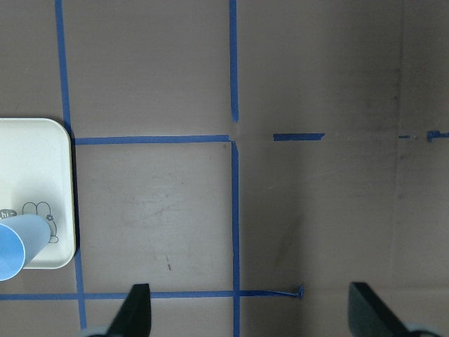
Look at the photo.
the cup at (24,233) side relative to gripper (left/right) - Left
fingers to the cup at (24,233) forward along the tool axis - 25.4 centimetres
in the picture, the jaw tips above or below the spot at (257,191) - Below
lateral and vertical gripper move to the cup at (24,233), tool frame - 27.3 centimetres left, 5.1 centimetres down
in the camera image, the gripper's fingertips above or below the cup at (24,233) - Below
